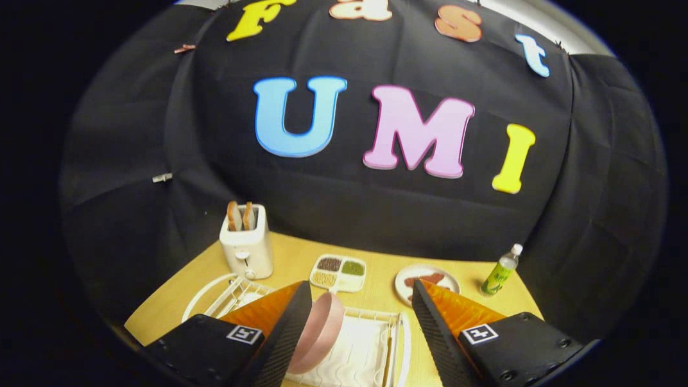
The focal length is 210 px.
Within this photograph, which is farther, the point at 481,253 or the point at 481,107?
the point at 481,253

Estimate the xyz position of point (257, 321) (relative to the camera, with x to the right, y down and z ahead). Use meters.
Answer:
(-0.047, 0.073, 0.082)

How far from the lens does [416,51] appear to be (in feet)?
1.620

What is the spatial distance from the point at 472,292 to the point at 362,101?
748mm

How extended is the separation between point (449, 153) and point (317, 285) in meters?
0.607

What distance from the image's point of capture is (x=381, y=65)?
532 millimetres

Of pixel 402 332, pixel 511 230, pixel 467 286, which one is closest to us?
pixel 402 332

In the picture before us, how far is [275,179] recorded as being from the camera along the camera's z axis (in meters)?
0.721

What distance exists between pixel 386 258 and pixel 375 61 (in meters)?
0.739

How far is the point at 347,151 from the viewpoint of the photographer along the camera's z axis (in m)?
0.651

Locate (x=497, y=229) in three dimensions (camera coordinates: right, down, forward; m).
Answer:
(0.622, 0.167, 0.681)

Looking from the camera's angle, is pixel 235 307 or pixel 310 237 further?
pixel 310 237

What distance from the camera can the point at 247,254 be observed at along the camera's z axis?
0.447m

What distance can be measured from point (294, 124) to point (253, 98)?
19.8 centimetres

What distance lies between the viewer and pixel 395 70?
534 millimetres

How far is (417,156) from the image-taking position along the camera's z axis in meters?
0.628

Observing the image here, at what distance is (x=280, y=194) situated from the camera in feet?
2.432
